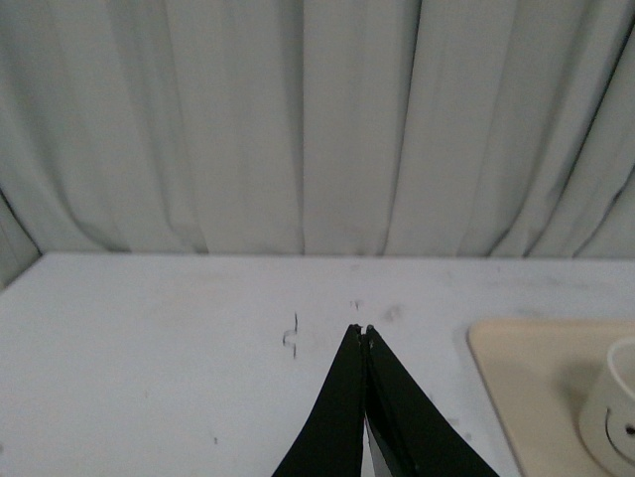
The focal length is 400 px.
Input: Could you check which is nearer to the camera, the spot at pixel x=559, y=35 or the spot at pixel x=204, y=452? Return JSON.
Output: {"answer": "spot at pixel x=204, y=452"}
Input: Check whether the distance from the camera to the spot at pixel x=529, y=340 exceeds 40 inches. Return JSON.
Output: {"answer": false}
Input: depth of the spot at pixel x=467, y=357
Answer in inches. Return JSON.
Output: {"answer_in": 17}
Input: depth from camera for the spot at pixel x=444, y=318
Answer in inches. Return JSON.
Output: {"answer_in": 19}
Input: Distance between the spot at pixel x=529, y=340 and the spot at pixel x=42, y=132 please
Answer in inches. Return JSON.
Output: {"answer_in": 25}
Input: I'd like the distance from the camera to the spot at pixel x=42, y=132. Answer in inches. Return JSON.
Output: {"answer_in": 19}
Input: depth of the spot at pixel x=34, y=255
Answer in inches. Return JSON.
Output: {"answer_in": 23}
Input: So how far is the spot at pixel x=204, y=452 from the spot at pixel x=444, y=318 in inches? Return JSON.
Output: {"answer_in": 12}
